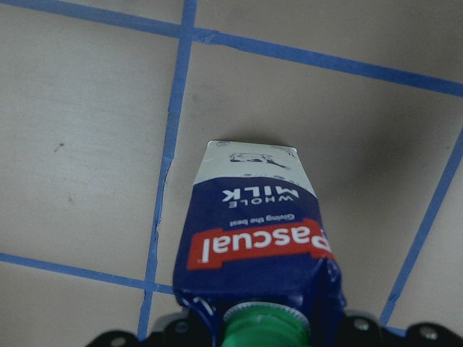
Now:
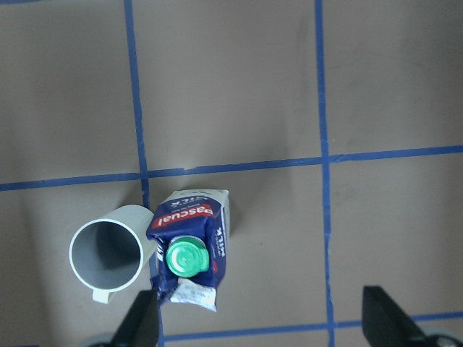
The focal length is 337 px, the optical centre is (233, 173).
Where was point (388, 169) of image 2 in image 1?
[287, 80]
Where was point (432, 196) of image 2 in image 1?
[346, 145]
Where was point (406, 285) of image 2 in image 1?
hidden
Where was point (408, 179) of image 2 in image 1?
[315, 107]
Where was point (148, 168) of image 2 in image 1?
out of view
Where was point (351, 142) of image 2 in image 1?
[238, 13]
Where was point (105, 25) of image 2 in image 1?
out of view
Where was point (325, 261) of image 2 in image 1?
[157, 198]
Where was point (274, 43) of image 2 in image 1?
out of view
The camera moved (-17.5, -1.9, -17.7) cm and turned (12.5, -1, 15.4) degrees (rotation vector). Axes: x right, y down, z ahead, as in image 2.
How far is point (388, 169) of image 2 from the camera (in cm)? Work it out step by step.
In image 1: (287, 80)
Lens distortion: small
Corrected for the turn = (287, 80) rotated by (-12.5, 1, -15.4) degrees = (275, 144)
Disparity in x = 275 - 388 = -113 px
Pixels from centre = 275 - 233 = 42 px
Depth = (focal length × move right - pixels from centre × move ahead) / disparity = (337 × (-17.5) - 42 × (-17.7)) / (-113) = (-5897.5 - (-743.4)) / (-113) = -5154.1 / (-113) = 45.6 cm
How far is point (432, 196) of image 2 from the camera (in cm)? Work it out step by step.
In image 1: (346, 145)
Lens distortion: small
Corrected for the turn = (346, 145) rotated by (-12.5, 1, -15.4) degrees = (350, 188)
Disparity in x = 350 - 432 = -82 px
Pixels from centre = 350 - 233 = 117 px
Depth = (focal length × move right - pixels from centre × move ahead) / disparity = (337 × (-17.5) - 117 × (-17.7)) / (-82) = (-5897.5 - (-2070.9)) / (-82) = -3826.6 / (-82) = 46.7 cm
